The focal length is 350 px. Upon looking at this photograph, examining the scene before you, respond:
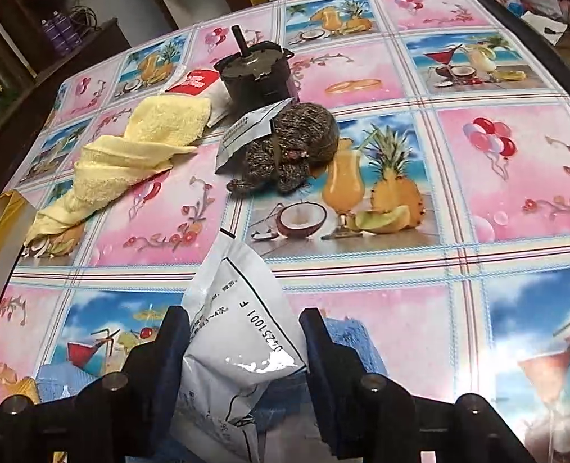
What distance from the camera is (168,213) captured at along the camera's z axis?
26.3cm

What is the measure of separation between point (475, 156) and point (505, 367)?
0.459 feet

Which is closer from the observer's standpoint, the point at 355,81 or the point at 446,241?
the point at 446,241

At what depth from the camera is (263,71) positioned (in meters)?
0.249

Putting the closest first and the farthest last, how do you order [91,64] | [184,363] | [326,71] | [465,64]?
[184,363] → [465,64] → [326,71] → [91,64]

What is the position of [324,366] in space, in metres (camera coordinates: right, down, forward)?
(0.011, 0.035, 0.086)

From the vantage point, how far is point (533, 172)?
186mm

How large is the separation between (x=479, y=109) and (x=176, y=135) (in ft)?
0.839

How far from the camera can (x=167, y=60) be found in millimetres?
464

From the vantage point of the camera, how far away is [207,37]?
46.0 centimetres

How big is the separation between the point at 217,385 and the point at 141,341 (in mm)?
125

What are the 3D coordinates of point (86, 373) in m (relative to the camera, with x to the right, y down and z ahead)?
(-0.128, 0.096, 0.187)

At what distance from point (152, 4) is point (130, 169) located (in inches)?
61.25

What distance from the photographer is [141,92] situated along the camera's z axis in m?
0.444

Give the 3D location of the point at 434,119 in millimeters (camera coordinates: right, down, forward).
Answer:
(117, -84, 240)

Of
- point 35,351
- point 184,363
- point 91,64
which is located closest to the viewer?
point 184,363

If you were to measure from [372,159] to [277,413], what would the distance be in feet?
0.570

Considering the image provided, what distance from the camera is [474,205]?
189 millimetres

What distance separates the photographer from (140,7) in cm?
133.3

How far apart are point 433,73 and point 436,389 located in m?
0.264

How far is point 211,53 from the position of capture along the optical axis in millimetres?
436

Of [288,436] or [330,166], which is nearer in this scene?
[288,436]
